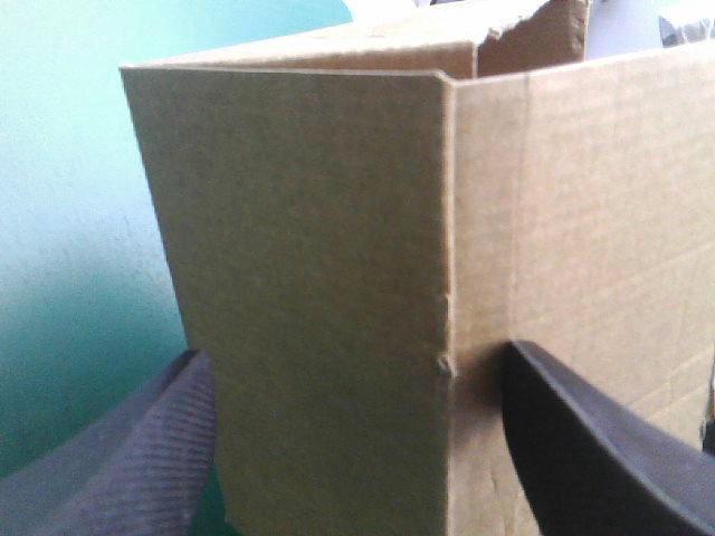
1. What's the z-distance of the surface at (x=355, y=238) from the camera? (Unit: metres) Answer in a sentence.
The surface at (x=355, y=238) has a depth from the camera of 0.115 m.
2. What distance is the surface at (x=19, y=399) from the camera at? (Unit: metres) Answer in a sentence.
The distance between the lens and the surface at (x=19, y=399) is 0.292 m.
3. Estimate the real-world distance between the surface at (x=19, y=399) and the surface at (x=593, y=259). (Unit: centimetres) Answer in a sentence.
The 3D distance between the surface at (x=19, y=399) and the surface at (x=593, y=259) comes to 29.3 cm.
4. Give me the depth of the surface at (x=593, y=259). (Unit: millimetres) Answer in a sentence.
Measured from the camera, the surface at (x=593, y=259) is 127 mm away.
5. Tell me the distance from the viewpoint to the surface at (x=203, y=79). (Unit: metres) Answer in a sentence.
Measured from the camera, the surface at (x=203, y=79) is 0.134 m away.
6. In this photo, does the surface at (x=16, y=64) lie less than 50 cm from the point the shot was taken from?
yes
